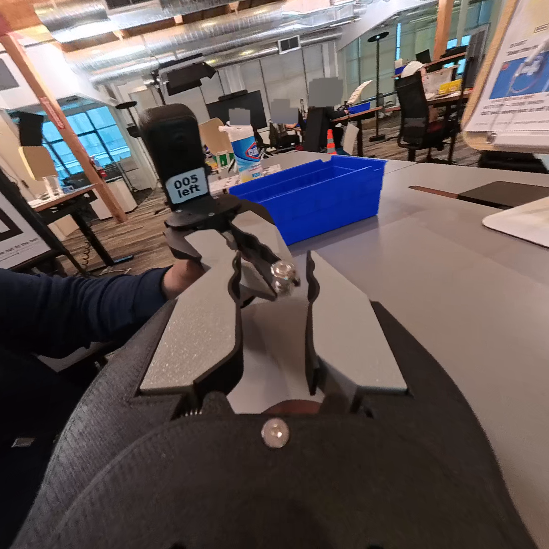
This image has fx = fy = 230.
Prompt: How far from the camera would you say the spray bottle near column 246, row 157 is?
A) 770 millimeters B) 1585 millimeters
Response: A

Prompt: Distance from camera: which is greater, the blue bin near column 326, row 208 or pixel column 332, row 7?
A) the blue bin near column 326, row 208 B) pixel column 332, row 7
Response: B

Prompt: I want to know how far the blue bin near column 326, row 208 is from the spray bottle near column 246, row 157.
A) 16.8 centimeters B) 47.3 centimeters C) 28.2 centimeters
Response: B

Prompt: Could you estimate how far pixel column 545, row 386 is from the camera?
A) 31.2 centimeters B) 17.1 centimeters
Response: B

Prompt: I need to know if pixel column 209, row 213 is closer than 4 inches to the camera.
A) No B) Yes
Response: A

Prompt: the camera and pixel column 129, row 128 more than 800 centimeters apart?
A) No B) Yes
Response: A

